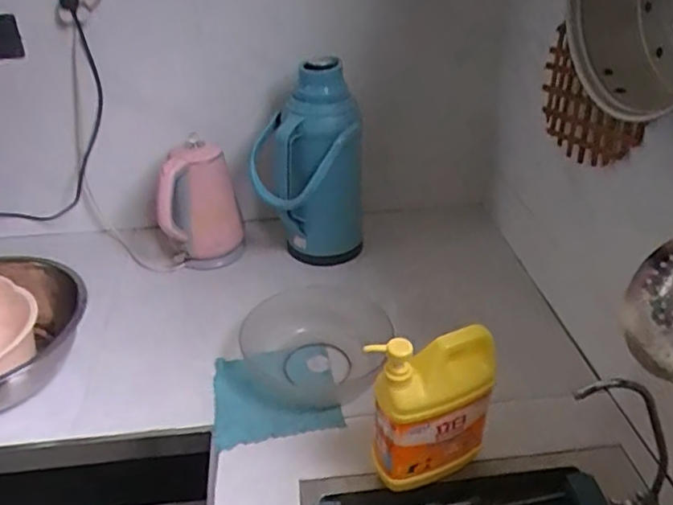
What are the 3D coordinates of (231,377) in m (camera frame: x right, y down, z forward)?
(-0.166, 0.197, 0.962)

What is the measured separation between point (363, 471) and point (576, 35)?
61.9 cm

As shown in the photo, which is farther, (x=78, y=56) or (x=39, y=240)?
(x=39, y=240)

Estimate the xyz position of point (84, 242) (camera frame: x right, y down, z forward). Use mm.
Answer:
(-539, -21, 1305)

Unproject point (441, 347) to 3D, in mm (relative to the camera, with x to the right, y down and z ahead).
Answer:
(121, 110, 703)

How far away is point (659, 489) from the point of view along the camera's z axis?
72.3cm

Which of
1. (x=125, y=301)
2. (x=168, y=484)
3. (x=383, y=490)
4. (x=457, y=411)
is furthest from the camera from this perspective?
(x=125, y=301)

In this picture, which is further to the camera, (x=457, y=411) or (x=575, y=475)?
(x=575, y=475)

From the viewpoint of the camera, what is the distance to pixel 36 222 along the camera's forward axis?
4.295 feet

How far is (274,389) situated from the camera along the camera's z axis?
0.95m

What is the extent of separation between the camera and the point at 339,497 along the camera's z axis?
31.37 inches

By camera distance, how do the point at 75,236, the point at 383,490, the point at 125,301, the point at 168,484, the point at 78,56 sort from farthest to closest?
the point at 75,236 → the point at 125,301 → the point at 78,56 → the point at 168,484 → the point at 383,490

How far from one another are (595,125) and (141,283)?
2.870 ft

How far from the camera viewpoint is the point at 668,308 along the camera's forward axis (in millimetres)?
613

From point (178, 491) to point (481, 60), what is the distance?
113.9 centimetres

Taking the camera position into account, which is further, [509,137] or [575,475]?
[509,137]

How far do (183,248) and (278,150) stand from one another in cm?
27.1

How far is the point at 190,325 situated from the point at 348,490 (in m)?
0.48

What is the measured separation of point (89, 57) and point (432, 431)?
34.82 inches

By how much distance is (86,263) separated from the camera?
1.25 meters

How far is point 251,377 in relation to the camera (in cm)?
95.7

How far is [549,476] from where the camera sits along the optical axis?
32.47 inches

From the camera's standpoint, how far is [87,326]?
3.760 ft
